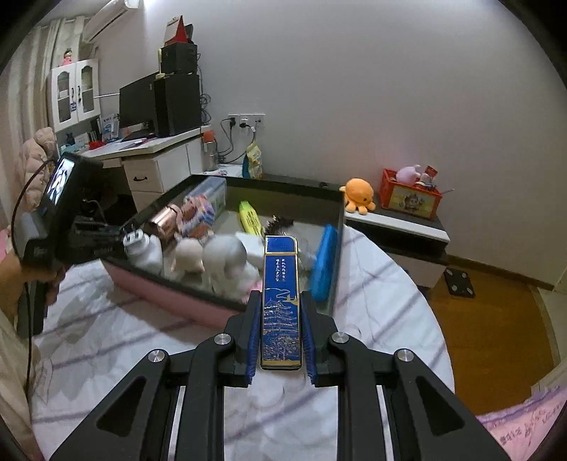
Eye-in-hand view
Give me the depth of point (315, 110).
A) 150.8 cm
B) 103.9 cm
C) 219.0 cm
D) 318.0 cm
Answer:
B
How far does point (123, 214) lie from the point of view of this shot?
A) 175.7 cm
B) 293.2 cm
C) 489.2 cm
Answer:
A
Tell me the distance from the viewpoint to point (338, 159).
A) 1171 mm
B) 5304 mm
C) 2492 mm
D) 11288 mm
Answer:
A
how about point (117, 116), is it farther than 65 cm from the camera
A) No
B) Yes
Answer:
B
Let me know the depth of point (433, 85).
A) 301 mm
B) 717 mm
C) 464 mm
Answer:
B
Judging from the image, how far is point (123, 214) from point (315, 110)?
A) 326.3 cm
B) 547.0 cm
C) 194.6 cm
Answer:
C
